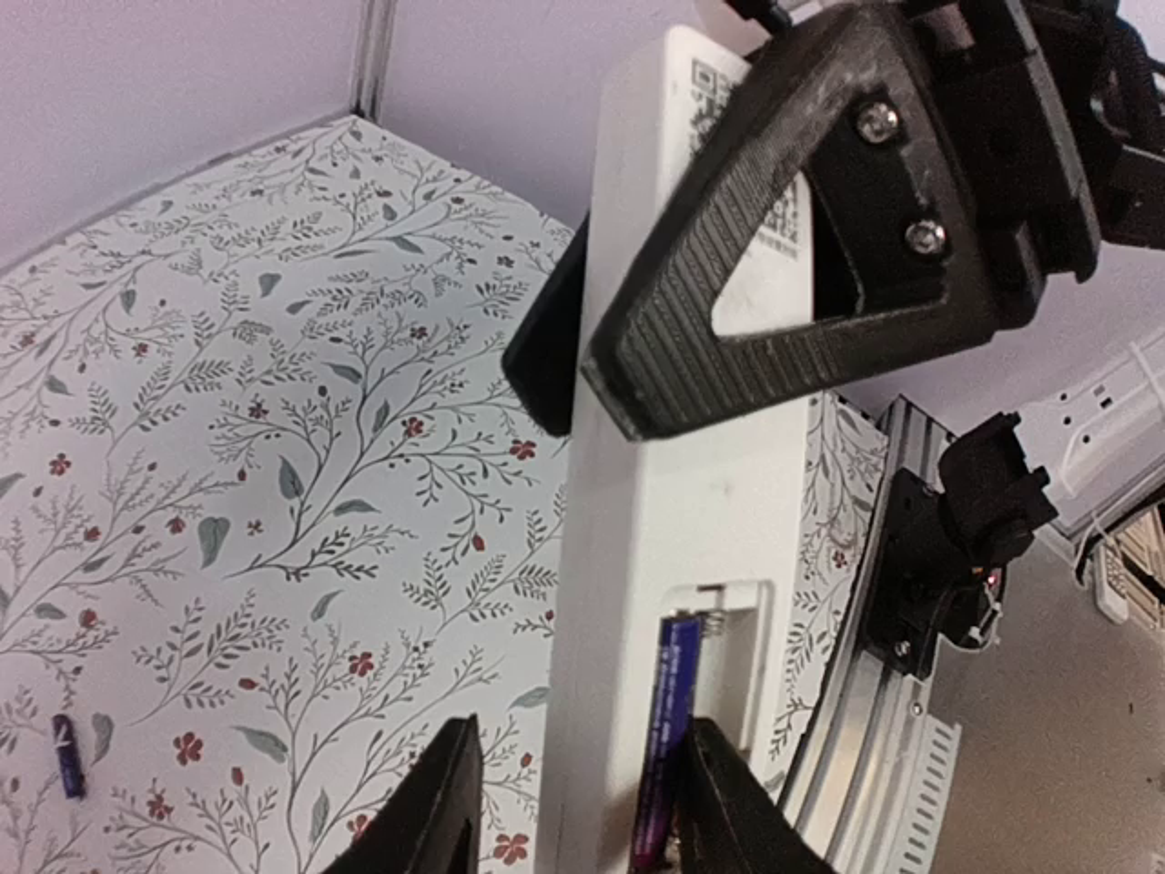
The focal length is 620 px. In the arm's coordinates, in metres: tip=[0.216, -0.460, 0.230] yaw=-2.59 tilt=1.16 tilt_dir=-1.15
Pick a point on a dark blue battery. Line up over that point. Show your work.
Dark blue battery: at (678, 663)
Going straight down, the gripper lands at: (579, 750)
Offset right in the image: about 0.007 m
Offset up in the image: about 0.008 m
Image right, in the arm's axes = (cos(yaw), sin(yaw)) = (cos(-2.59), sin(-2.59)) = (-0.852, -0.524)
Image up, in the arm's axes = (-sin(yaw), cos(yaw)) = (0.524, -0.852)
Move = offset right * image right + offset up * image up = 0.007 * (-0.852, -0.524) + 0.008 * (0.524, -0.852) = (-0.002, -0.010) m
New position = tip + move = (0.216, -0.460) + (-0.002, -0.010) = (0.214, -0.470) m
Length of the move = sqrt((-0.002)^2 + (-0.010)^2) = 0.010 m
Lined up before the move (within 0.02 m)? 0.010 < 0.02, so yes
